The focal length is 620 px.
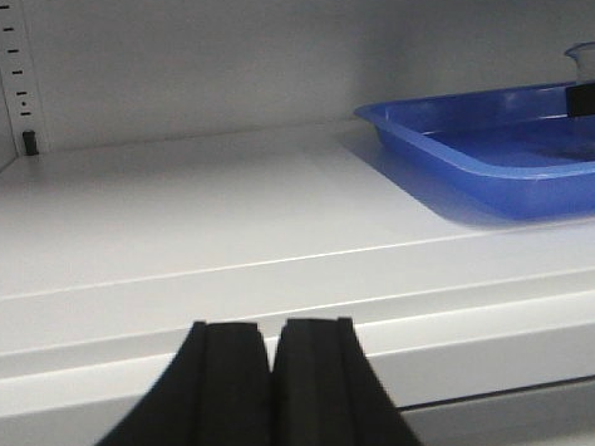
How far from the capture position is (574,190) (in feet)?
1.03

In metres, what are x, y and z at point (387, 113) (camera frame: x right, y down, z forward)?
(0.077, -0.093, 0.532)

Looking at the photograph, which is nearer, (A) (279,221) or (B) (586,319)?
(B) (586,319)

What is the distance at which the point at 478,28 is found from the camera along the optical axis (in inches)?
25.84

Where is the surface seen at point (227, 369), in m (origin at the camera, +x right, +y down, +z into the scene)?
(-0.011, 0.023, 0.099)

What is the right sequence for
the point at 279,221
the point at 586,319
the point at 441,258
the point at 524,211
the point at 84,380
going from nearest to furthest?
1. the point at 84,380
2. the point at 586,319
3. the point at 441,258
4. the point at 524,211
5. the point at 279,221

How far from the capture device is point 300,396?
0.297 ft

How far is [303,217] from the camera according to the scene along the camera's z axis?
360 mm

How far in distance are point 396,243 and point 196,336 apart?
0.709ft

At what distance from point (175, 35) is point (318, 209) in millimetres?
313

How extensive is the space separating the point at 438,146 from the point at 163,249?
17.0 cm

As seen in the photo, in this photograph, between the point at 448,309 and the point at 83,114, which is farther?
the point at 83,114

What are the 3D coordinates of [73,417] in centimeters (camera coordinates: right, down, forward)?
(-7.7, 6.7, 21.3)

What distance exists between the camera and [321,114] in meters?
0.65

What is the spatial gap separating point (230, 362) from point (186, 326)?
15.0 centimetres

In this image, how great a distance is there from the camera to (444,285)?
264 millimetres

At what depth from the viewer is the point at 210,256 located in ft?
1.03

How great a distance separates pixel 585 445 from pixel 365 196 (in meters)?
0.18

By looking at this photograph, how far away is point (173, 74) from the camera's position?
60.7 cm

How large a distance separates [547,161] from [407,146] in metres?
0.10

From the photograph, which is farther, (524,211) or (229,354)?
(524,211)

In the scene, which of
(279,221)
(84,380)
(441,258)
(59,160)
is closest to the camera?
(84,380)

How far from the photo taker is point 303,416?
0.09 meters
